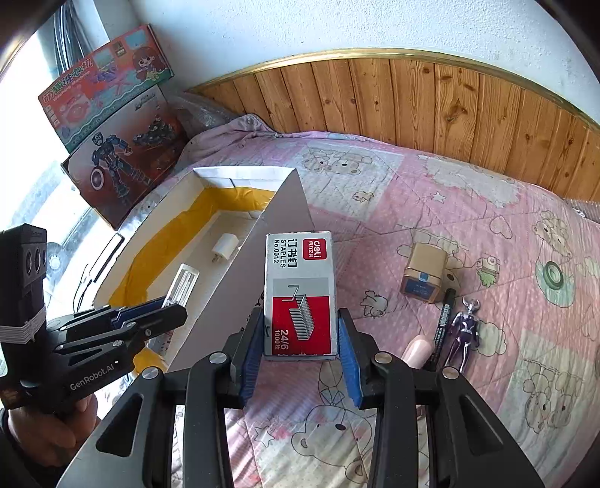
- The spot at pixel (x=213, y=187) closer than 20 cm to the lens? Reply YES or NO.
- NO
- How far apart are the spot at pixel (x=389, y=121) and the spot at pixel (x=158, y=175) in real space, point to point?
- Approximately 77.2 cm
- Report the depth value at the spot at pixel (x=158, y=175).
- Approximately 70.1 cm
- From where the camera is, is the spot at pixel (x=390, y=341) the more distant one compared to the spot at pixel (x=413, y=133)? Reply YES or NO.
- NO
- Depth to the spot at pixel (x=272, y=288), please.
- Approximately 11.5 cm
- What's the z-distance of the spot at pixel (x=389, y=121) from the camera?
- Approximately 43.6 cm
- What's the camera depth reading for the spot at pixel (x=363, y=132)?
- Approximately 49.6 cm
